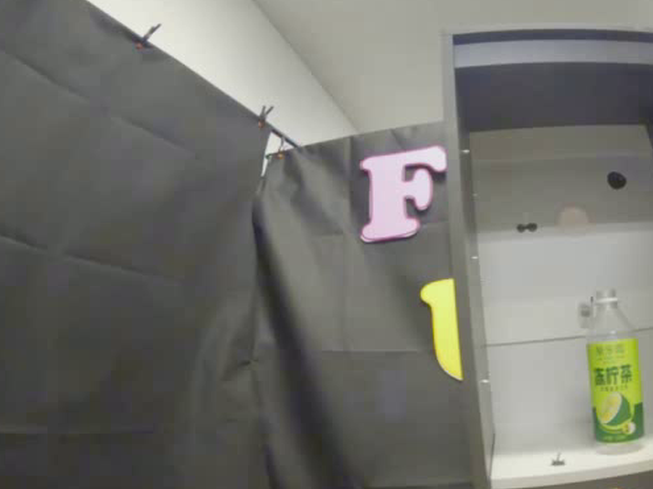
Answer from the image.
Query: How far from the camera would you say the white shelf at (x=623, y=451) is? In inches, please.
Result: Roughly 12 inches from the viewpoint.
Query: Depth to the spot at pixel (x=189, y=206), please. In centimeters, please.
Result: That's 110 centimeters.
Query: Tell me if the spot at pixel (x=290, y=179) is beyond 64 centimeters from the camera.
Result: yes
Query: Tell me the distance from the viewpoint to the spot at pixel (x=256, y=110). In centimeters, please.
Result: Somewhere near 154 centimeters.
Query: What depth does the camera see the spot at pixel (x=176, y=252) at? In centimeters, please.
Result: Around 102 centimeters.
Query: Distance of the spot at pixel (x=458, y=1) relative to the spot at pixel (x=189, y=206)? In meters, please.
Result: It's about 1.92 meters.
